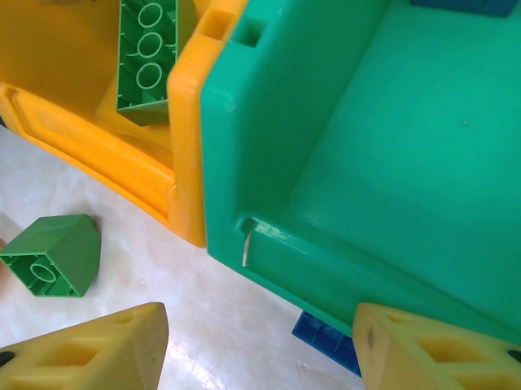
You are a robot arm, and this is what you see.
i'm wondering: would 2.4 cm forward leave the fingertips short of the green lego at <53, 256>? Yes
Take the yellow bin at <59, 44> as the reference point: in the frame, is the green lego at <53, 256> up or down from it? Down
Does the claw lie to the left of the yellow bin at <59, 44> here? No
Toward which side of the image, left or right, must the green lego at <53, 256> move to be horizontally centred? Right
